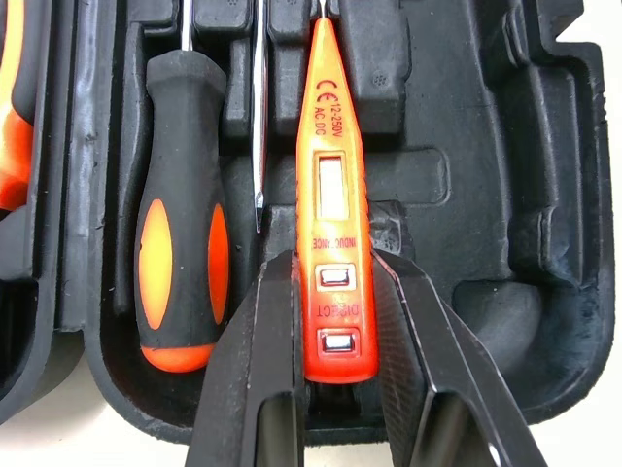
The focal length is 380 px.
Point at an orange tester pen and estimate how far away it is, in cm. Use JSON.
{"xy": [335, 224], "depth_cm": 9.4}
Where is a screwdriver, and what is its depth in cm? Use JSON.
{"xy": [179, 263], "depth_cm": 9.8}
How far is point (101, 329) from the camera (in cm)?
9.6
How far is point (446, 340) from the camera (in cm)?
6.3
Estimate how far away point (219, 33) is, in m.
0.114
